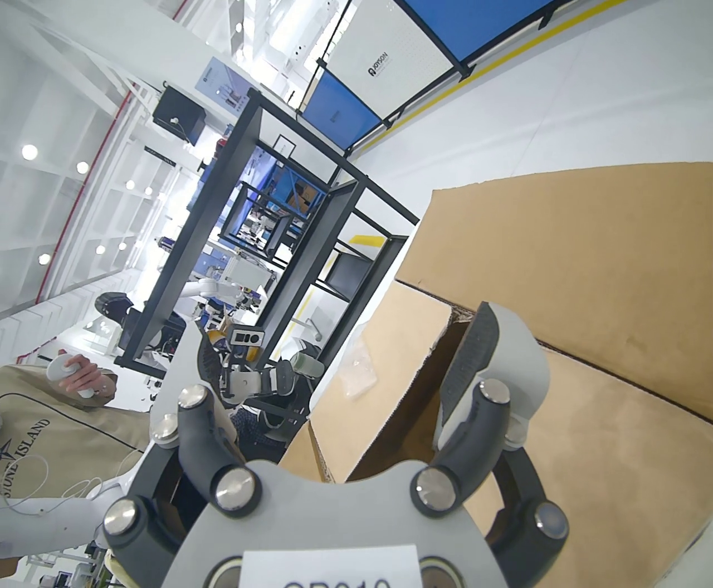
Say the depth of the point at 166,292. (in centimeters) Tell me briefly.

The point at 166,292 sits 73.3 cm from the camera.

What's farther from the viewpoint: the point at 583,390 or the point at 444,519? Use a full sentence.

Of the two, the point at 583,390 and the point at 444,519, the farther is the point at 583,390.

The point at 617,348 or the point at 312,156, farther from camera? Use a full sentence.

Measured from the camera, the farther of the point at 617,348 and the point at 312,156 is the point at 312,156.

Report the point-to-point distance between the point at 312,156 and the point at 583,390. (in centimeters) Use a full sentence.

The vector from the point at 312,156 to the point at 583,390 has a length of 351.0 cm.

please estimate depth for the point at 553,30
(in centimeters) Tell me briefly.

The point at 553,30 is at a depth of 155.6 cm.

So is the point at 642,196 further from the camera than 30 cm, would you say?

No.

distance from the point at 642,196 to the point at 444,519, in centimeters? Use a full sentence.

The vector from the point at 642,196 to the point at 444,519 has a length of 20.0 cm.

